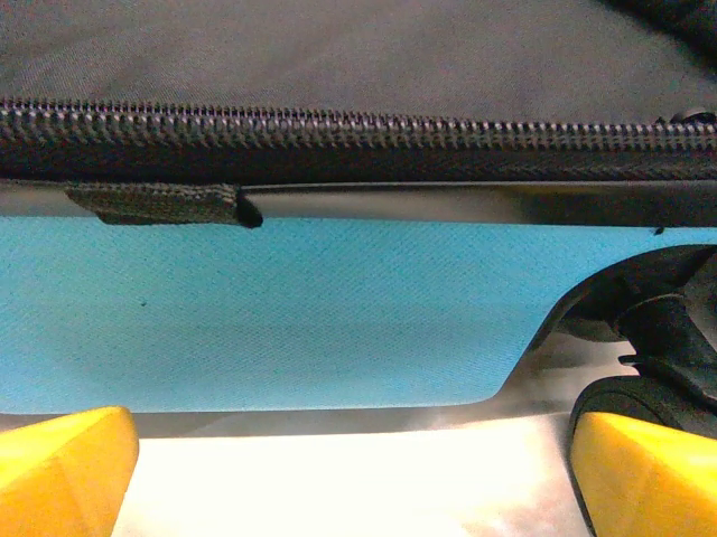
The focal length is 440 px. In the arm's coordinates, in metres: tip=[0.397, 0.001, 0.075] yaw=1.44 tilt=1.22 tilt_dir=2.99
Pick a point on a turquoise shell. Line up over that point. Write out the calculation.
Turquoise shell: at (280, 313)
Where the gripper would land: (338, 514)
Error right in the image: about -0.017 m
Error up in the image: about 0.020 m
Image right, in the arm's axes = (cos(yaw), sin(yaw)) = (cos(1.44), sin(1.44)) = (0.130, 0.991)
Image up, in the arm's axes = (-sin(yaw), cos(yaw)) = (-0.991, 0.130)
Move = error right * image right + error up * image up = -0.017 * (0.130, 0.991) + 0.020 * (-0.991, 0.130) = (-0.022, -0.014) m
New position = tip + move = (0.397, 0.001) + (-0.022, -0.014) = (0.375, -0.013) m
Length of the move = sqrt((-0.022)^2 + (-0.014)^2) = 0.026 m
Lined up to begin with (within 0.02 m)? 0.026 >= 0.02, so no
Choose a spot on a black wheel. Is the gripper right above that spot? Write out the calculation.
Black wheel: at (661, 336)
Where the gripper would land: (338, 514)
Error right in the image: about 0.088 m
Error up in the image: about 0.034 m
Image right, in the arm's axes = (cos(yaw), sin(yaw)) = (cos(1.44), sin(1.44)) = (0.130, 0.991)
Image up, in the arm's axes = (-sin(yaw), cos(yaw)) = (-0.991, 0.130)
Move = error right * image right + error up * image up = 0.088 * (0.130, 0.991) + 0.034 * (-0.991, 0.130) = (-0.022, 0.092) m
New position = tip + move = (0.397, 0.001) + (-0.022, 0.092) = (0.375, 0.093) m
Length of the move = sqrt((-0.022)^2 + 0.092^2) = 0.095 m
Lined up (within 0.02 m)? 0.095 >= 0.02, so no
